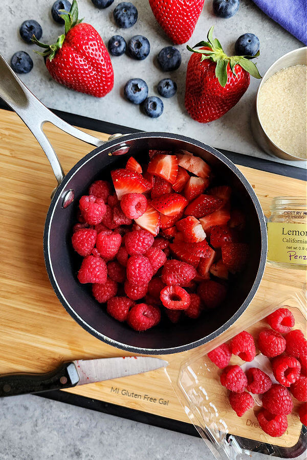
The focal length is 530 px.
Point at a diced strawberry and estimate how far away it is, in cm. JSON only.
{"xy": [128, 182], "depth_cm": 37.1}
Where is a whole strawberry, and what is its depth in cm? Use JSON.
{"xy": [215, 79], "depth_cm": 40.8}
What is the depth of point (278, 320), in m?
0.41
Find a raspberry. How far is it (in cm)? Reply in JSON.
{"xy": [177, 273], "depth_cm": 36.8}
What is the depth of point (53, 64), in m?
0.42
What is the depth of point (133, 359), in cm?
40.5
